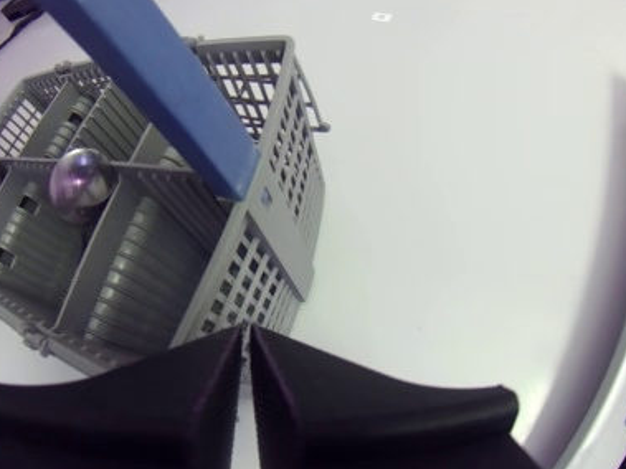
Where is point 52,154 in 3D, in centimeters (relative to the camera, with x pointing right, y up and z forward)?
(-16.8, 5.4, 19.8)

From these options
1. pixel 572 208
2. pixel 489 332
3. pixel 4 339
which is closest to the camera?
pixel 489 332

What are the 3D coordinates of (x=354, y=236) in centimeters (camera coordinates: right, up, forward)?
(2.6, -0.2, 23.1)

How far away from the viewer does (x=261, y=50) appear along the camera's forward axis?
0.505 feet

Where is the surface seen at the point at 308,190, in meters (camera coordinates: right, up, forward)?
(-0.002, 0.023, 0.197)

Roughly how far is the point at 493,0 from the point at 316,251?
0.343m

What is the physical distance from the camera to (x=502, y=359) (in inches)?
7.22

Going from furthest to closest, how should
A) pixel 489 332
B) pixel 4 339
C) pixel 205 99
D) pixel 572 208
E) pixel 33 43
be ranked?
1. pixel 33 43
2. pixel 4 339
3. pixel 572 208
4. pixel 489 332
5. pixel 205 99

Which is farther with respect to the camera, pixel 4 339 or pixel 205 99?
pixel 4 339

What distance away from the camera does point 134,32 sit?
2.71 inches

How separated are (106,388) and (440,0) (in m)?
0.425

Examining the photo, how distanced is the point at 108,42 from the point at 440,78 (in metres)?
0.273

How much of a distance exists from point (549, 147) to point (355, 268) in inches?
6.82

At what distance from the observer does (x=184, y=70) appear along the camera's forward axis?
0.086 meters

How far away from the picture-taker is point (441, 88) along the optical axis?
0.893 ft

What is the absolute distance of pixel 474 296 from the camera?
20.2cm

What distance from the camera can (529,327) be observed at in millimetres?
187

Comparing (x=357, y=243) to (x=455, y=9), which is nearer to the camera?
(x=357, y=243)

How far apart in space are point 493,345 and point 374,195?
0.119 meters

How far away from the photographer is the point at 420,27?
31.0 cm

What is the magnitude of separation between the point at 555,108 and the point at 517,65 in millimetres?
54

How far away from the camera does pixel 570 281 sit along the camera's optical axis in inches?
7.59
